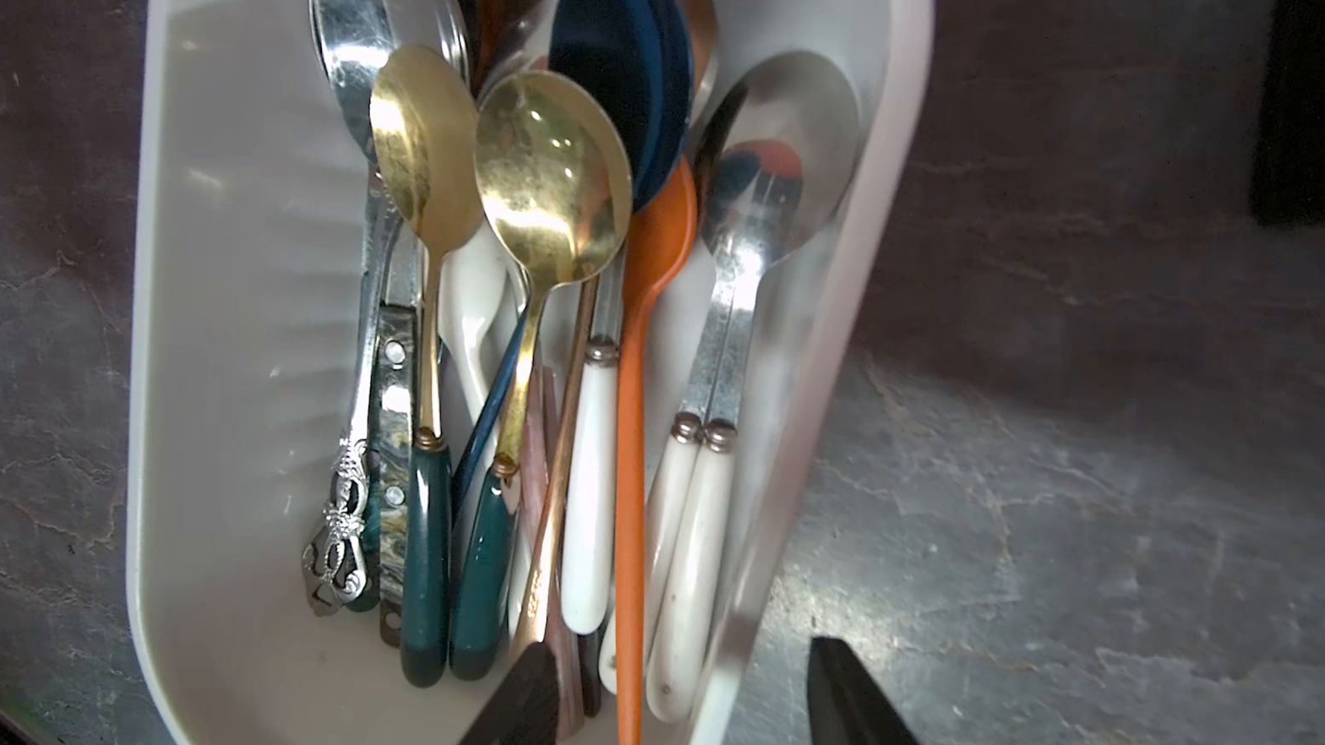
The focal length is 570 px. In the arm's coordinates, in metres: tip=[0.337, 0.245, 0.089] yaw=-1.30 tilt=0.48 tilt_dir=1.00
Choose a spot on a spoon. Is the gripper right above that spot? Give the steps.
Spoon: at (553, 168)
Spot straight below the gripper: (705, 644)
Offset right in the picture ≈ -0.045 m
Offset up in the picture ≈ 0.086 m
Picture right, in the arm's axes = (cos(yaw), sin(yaw)) = (cos(-1.30), sin(-1.30)) = (0.267, -0.964)
Picture up, in the arm's axes = (-sin(yaw), cos(yaw)) = (0.964, 0.267)
Move = offset right × picture right + offset up × picture up = -0.045 × (0.267, -0.964) + 0.086 × (0.964, 0.267) = (0.071, 0.066) m
New position = tip + move = (0.337, 0.245) + (0.071, 0.066) = (0.408, 0.311) m
Distance to move = √(0.071² + 0.066²) = 0.097 m
Lined up (within 0.02 m)? 0.097 ≥ 0.02, so no
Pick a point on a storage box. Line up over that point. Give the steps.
Storage box: at (317, 742)
Spot straight below the gripper: (705, 644)
Offset right in the picture ≈ -0.129 m
Offset up in the picture ≈ -0.068 m
Picture right, in the arm's axes = (cos(yaw), sin(yaw)) = (cos(-1.30), sin(-1.30)) = (0.267, -0.964)
Picture up, in the arm's axes = (-sin(yaw), cos(yaw)) = (0.964, 0.267)
Move = offset right × picture right + offset up × picture up = -0.129 × (0.267, -0.964) + (-0.068) × (0.964, 0.267) = (-0.100, 0.106) m
New position = tip + move = (0.337, 0.245) + (-0.100, 0.106) = (0.237, 0.351) m
Distance to move = √((-0.100)² + 0.106²) = 0.146 m
Lined up to begin with (within 0.02 m)? 0.146 ≥ 0.02, so no
